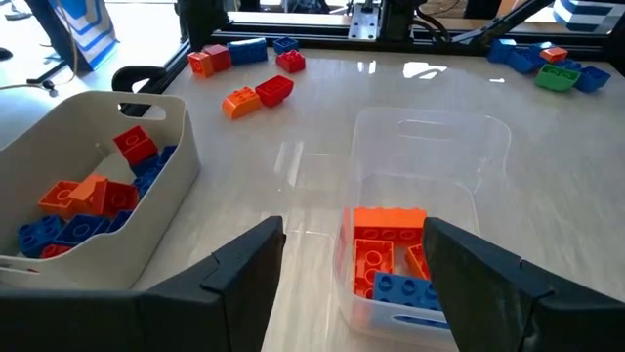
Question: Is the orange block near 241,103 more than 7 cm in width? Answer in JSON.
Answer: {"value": false}

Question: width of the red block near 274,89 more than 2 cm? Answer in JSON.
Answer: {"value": true}

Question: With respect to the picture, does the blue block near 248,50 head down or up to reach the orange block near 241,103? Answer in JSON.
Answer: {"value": "down"}

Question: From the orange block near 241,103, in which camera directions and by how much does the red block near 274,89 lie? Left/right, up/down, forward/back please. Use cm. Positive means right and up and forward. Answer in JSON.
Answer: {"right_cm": 4.3, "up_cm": 2.4, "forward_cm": 1.9}

